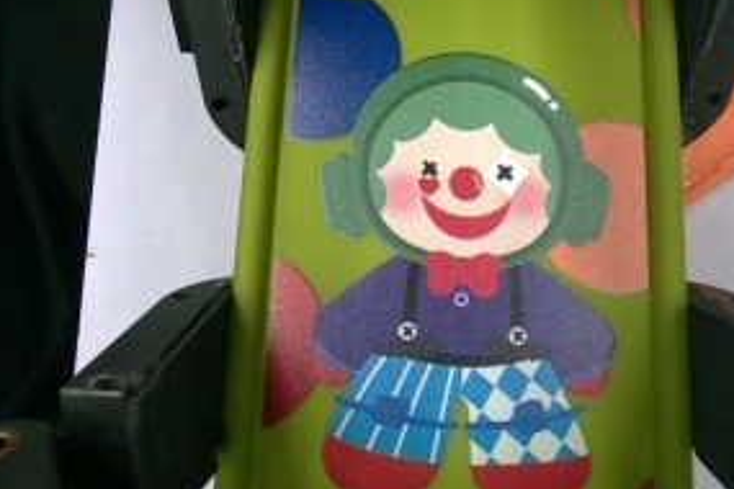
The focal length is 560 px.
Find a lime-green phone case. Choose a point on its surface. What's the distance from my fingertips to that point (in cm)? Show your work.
Where the fingertips would meet: at (440, 300), depth ≈ 11.2 cm
Lime-green phone case: at (459, 377), depth ≈ 7.8 cm
Ahead = object depth - fingertip depth = 7.8 - 11.2 = -3.4 cm
Right of the fingertips ≈ 0.0 cm
Down from the fingertips ≈ 0.9 cm
Straight-line distance = √(ahead² + right² + down²) = √((-3.4)² + 0.0² + 0.9²) = 3.5 cm
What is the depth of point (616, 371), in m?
0.078
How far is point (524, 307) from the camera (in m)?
0.080
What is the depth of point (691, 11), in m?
0.083
